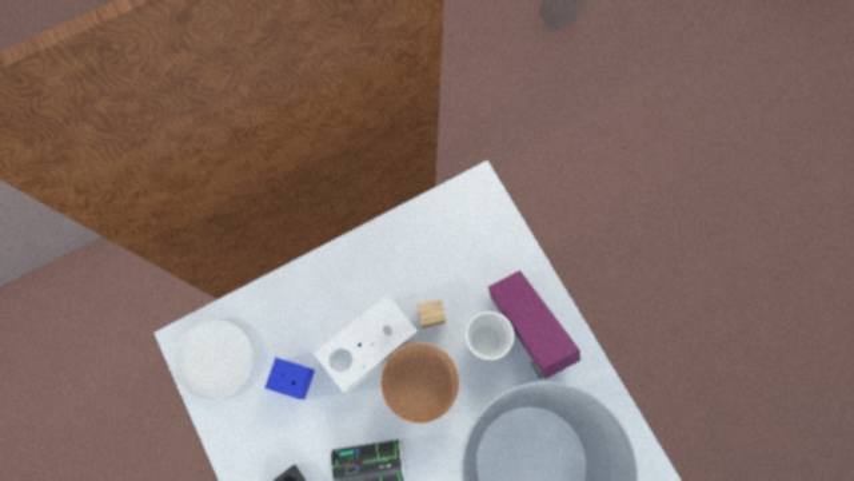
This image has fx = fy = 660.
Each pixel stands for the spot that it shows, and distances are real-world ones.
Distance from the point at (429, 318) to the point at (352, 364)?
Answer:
0.15 m
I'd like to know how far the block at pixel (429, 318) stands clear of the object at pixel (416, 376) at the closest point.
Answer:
0.04 m
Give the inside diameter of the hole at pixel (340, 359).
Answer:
0.04 m
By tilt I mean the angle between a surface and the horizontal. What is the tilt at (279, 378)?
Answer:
1 deg
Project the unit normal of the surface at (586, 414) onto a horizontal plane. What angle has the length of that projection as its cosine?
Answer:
13 deg
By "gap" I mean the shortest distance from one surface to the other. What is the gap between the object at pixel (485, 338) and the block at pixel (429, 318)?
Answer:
0.04 m
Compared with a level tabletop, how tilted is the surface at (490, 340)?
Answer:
1 deg
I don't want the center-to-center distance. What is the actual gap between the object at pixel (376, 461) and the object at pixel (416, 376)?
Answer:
0.04 m
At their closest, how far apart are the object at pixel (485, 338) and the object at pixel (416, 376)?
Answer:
0.04 m
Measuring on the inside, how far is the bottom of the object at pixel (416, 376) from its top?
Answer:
0.09 m
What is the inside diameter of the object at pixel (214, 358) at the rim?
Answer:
0.13 m
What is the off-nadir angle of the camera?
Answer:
15 deg
